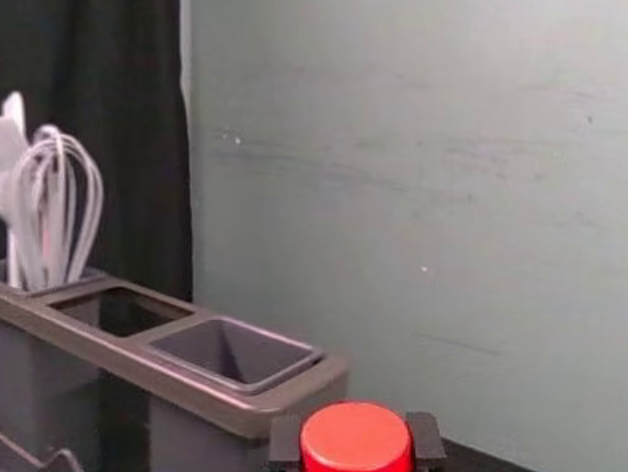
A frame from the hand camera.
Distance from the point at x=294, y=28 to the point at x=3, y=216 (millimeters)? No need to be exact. approx. 602 millimeters
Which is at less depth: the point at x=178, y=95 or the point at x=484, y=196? the point at x=484, y=196
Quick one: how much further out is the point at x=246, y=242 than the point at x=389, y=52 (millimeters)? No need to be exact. approx. 190 millimeters
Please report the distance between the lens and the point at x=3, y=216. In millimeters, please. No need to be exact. approx. 336 millimeters
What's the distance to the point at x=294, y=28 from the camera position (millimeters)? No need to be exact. approx. 852 millimeters
